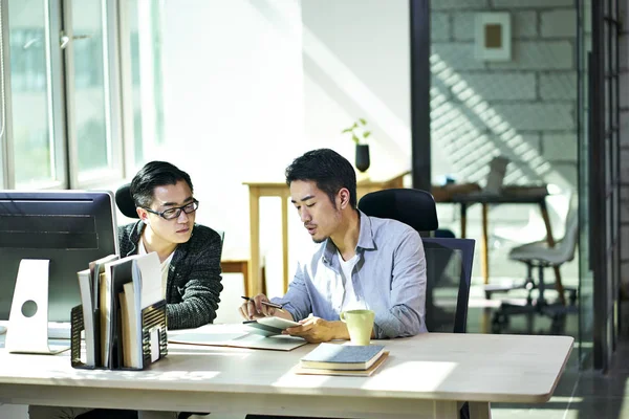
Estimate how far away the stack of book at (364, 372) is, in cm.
365.4
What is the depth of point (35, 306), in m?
4.107
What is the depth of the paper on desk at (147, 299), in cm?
387.8
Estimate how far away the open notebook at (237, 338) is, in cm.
431.2
